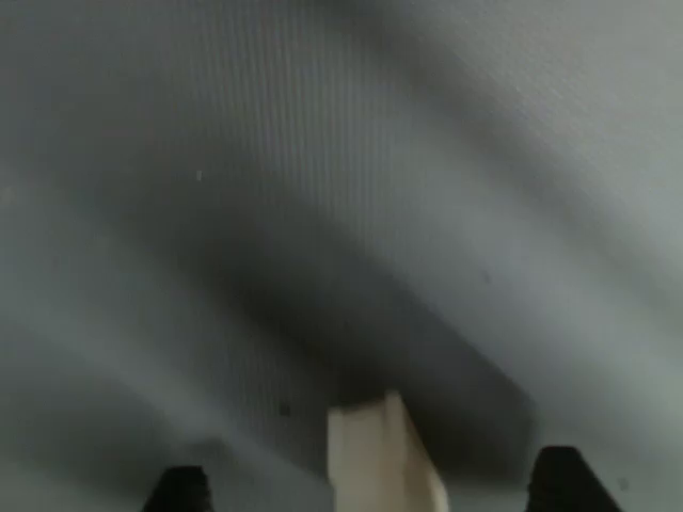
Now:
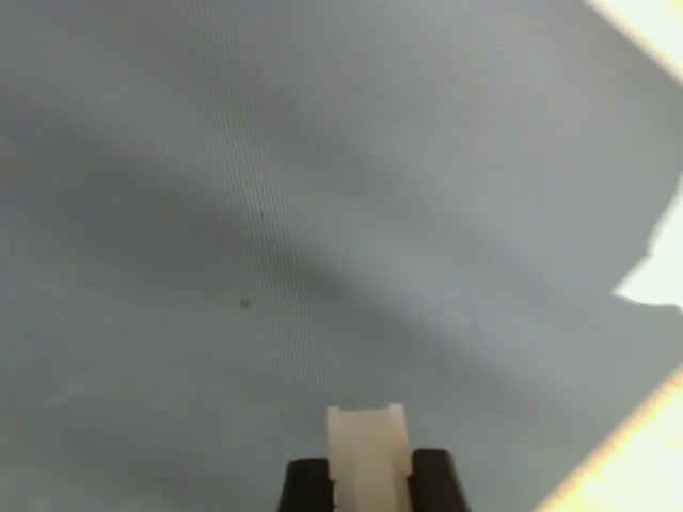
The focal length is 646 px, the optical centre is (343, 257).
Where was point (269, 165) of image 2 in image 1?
[370, 217]
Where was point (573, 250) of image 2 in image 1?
out of view
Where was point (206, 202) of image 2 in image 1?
[252, 260]
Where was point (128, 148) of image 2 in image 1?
[128, 158]
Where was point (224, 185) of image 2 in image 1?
[287, 237]
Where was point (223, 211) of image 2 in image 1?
[278, 278]
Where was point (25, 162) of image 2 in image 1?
out of view
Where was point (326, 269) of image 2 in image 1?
[428, 381]
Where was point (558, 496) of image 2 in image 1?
out of view
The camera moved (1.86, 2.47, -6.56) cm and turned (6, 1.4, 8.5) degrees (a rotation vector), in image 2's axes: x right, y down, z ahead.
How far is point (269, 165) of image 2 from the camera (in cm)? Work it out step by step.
Same point in image 1: (370, 217)
Lens distortion: small
Corrected for the turn = (370, 217) rotated by (-6, -1.4, -8.5) degrees = (353, 282)
Shift in y = 282 - 165 = 117 px
Pixels from centre = 282 - 257 = 25 px
Depth = (focal length * move down - pixels from centre * move ahead) / shift = (646 * 2.47 - 25 * (-6.56)) / 117 = (1595.62 - (-164)) / 117 = 1759.62 / 117 = 15.0 cm
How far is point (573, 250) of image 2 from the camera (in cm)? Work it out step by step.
Same point in image 1: out of view, so can't triangulate
Depth by eye ~ 16.9 cm
